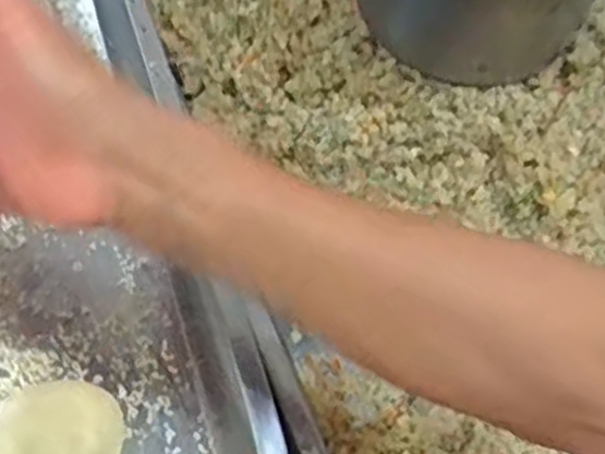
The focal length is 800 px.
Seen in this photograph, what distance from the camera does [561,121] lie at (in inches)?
18.02

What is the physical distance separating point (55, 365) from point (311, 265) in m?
0.158

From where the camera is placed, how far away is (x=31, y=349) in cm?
38.3

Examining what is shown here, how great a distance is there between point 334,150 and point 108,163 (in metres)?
0.206

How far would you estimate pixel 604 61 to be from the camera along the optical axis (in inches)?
19.15

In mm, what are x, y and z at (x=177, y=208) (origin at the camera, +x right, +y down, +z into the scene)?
(-46, -6, 294)

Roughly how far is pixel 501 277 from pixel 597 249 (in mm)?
169

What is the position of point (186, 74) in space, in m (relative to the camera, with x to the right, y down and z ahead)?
(-0.075, -0.098, 0.525)

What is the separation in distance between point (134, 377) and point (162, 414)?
2.4cm

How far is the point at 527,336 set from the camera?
0.947 feet

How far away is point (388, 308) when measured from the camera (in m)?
0.293

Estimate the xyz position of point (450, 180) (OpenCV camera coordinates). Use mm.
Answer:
(85, -26, 467)

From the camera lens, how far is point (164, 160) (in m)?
0.289

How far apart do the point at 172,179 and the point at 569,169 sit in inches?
9.91

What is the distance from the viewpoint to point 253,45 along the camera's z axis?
525mm

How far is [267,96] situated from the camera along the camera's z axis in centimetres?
50.9

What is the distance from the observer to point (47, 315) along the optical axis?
1.298 ft
